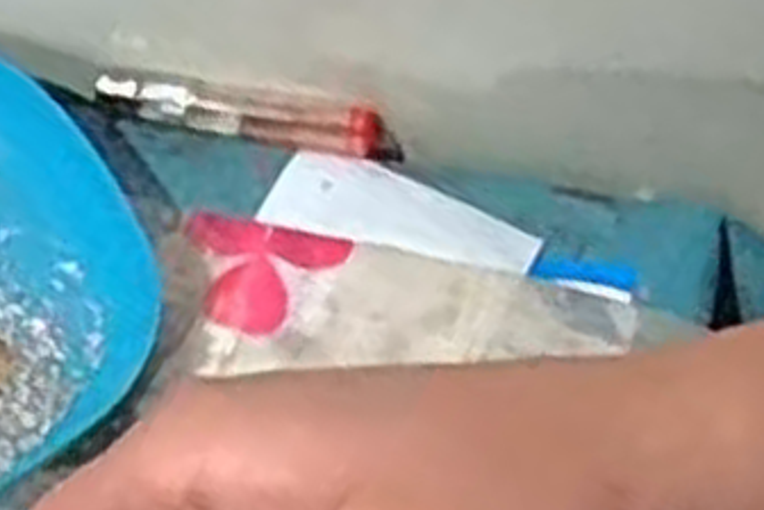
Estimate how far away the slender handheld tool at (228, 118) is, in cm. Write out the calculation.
Edge pixels: (93, 87), (393, 135)
Physical size across the line of sight: about 9.1 cm
Size in the image = sqrt((393 - 93)^2 + (135 - 87)^2) = 304 px
Focal length: about 1710 px
Depth = focal length * physical size / size in the image = 1710 * 9.1 / 304 = 51.2 cm
